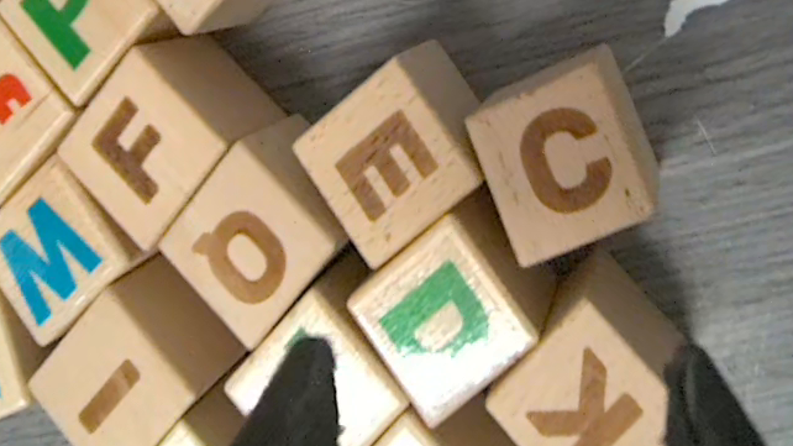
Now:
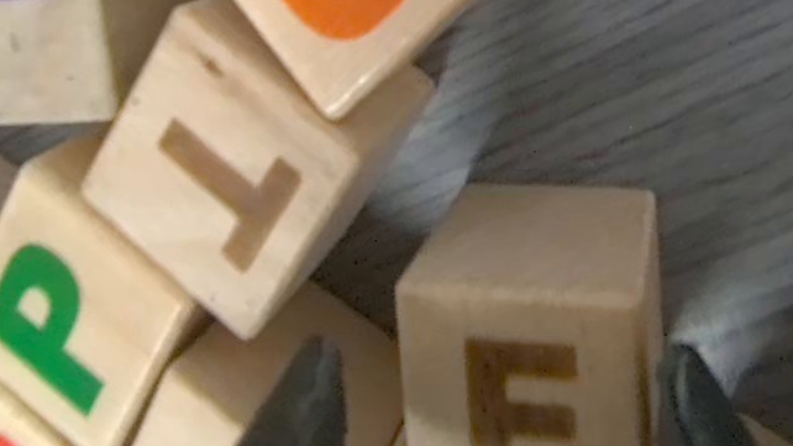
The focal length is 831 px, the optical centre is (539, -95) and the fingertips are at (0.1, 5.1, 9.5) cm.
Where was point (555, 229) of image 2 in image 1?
[381, 19]
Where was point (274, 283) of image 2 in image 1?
[210, 2]
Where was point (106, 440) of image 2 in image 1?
[83, 88]
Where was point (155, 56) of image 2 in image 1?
out of view
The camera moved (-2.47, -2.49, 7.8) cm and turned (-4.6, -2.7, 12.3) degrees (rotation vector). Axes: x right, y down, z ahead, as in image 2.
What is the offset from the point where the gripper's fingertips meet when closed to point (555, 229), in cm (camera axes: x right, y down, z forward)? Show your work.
In image 1: (381, 19)
Lens distortion: small
With the camera's turn undone = (381, 19) rotated by (4.6, 2.7, -12.3) degrees = (443, -22)
Shift in y = -22 − 229 = -251 px
Pixels from centre = -22 − (-95) = 73 px
Depth = (focal length × move down − pixels from centre × move ahead) / shift = (831 × (-2.49) − 73 × 7.8) / (-251) = (-2069.19 − 569.4) / (-251) = -2638.59 / (-251) = 10.5 cm
Right of the camera ≈ 0.2 cm
Down from the camera ≈ 3.8 cm
Offset = (right, down, depth) − fingertips = (0.2, 3.8, 10.5) − (0.1, 5.1, 9.5) = (0.1, -1.3, 1.0) cm
Between the fingers? maybe
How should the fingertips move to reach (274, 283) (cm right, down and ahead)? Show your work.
In image 1: (210, 2)
Lens distortion: small
With the camera's turn undone = (210, 2) rotated by (4.6, 2.7, -12.3) degrees = (277, -4)
Shift in y = -4 − 283 = -287 px
Pixels from centre = -4 − (-95) = 91 px
Depth = (focal length × move down − pixels from centre × move ahead) / shift = (831 × (-2.49) − 91 × 7.8) / (-287) = (-2069.19 − 709.8) / (-287) = -2778.99 / (-287) = 9.7 cm
Right of the camera ≈ -3.1 cm
Down from the camera ≈ 4.1 cm
Offset = (right, down, depth) − fingertips = (-3.1, 4.1, 9.7) − (0.1, 5.1, 9.5) = (-3.2, -1.0, 0.2) cm
Between the fingers? maybe
